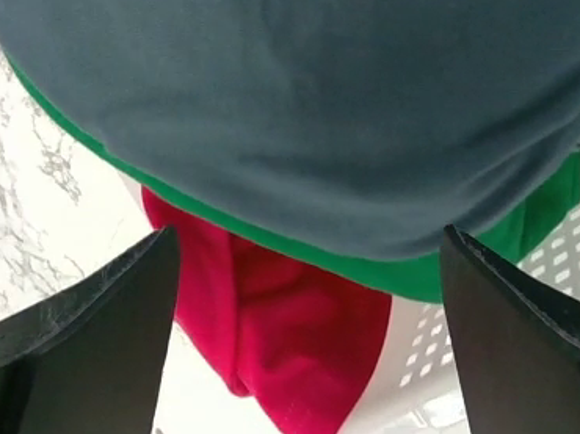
- What is the depth value of the cloth at (292,334), in cm? Round it.
- Around 25 cm.
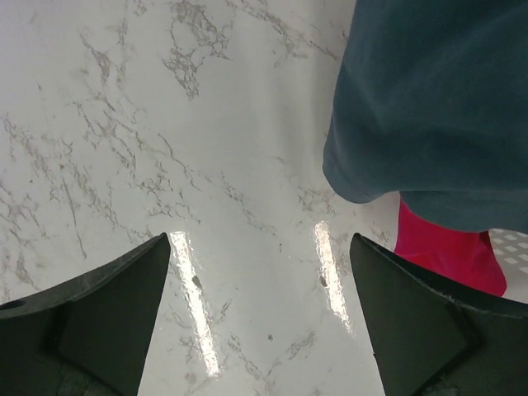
- What is the depth value of the cloth at (459,256), in cm? Round it.
- Around 21 cm.
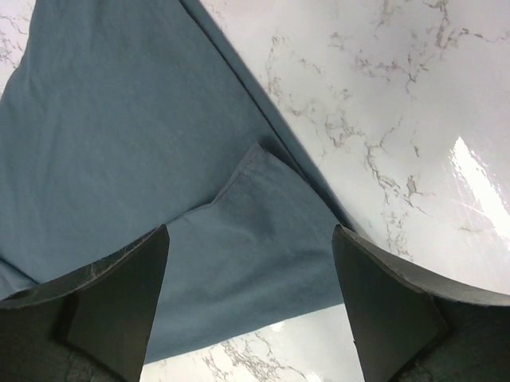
- What is the depth value of the cloth at (130,121), in cm? Round it.
- Around 28 cm.
